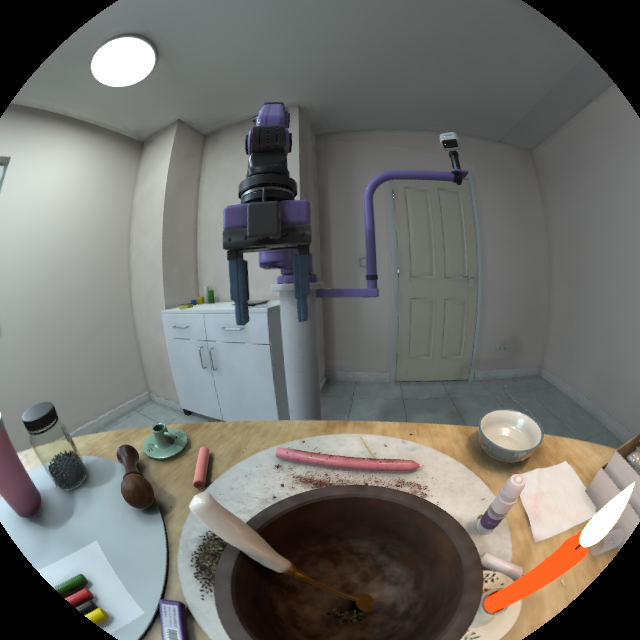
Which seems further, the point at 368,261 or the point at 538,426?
the point at 368,261

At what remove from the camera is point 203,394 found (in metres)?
1.406

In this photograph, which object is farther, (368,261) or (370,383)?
(370,383)

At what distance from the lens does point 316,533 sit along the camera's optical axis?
3.60 inches

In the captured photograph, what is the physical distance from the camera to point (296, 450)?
10.70 inches

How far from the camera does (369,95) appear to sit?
1.166 meters

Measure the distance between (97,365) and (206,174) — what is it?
6.165 ft

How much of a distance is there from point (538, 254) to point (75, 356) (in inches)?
165.04

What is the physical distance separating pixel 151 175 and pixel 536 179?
3.796 metres

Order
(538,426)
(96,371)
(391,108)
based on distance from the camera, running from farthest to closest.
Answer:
(391,108)
(96,371)
(538,426)

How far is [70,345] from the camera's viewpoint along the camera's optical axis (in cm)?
93.1

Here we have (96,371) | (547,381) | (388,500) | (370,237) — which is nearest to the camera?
(388,500)

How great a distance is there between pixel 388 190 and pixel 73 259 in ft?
8.842

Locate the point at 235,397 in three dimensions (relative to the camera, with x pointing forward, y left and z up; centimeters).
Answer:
(133.1, 54.0, -49.5)

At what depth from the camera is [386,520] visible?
8.6 cm

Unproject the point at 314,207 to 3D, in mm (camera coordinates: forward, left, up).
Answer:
(1837, 48, 988)

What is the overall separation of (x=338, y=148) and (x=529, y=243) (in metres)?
2.162

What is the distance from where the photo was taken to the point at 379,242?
6.283ft

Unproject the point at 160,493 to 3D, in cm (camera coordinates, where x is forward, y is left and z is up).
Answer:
(17.7, 20.1, -21.9)

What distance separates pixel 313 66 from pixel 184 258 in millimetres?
1786

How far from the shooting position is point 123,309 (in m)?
1.449

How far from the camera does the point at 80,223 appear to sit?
3.015 feet

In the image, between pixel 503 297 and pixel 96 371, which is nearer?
pixel 96 371
